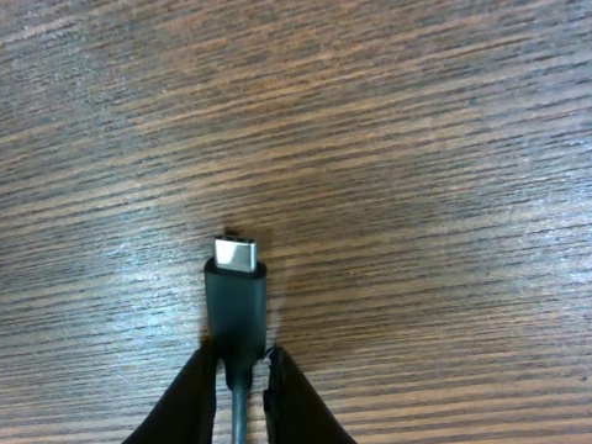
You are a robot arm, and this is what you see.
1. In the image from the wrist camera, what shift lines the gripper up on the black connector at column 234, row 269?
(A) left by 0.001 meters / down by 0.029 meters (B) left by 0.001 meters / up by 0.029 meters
(B) left by 0.001 meters / up by 0.029 meters
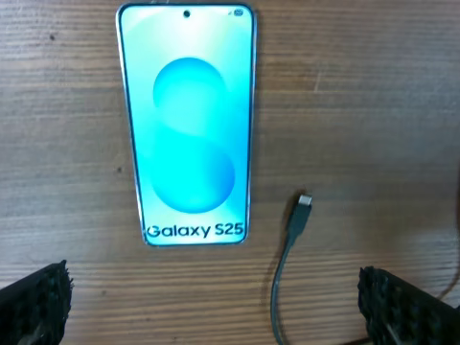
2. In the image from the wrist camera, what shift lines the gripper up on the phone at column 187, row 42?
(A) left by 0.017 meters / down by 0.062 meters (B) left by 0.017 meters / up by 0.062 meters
(B) left by 0.017 meters / up by 0.062 meters
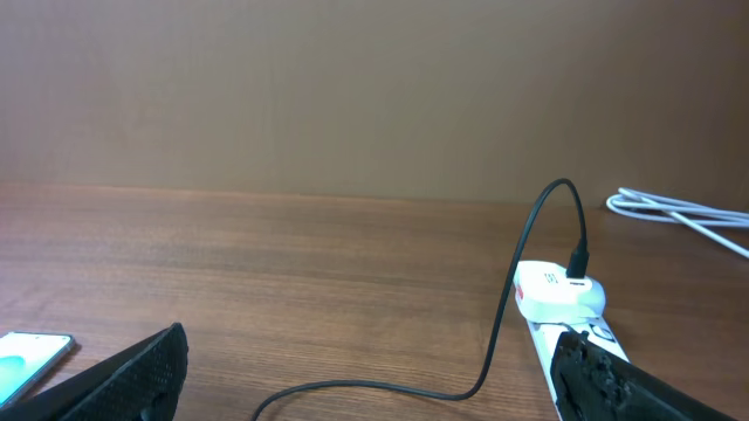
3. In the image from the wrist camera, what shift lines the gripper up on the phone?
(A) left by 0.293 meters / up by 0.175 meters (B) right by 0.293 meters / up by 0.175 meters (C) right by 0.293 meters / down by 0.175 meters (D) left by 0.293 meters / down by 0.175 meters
(D) left by 0.293 meters / down by 0.175 meters
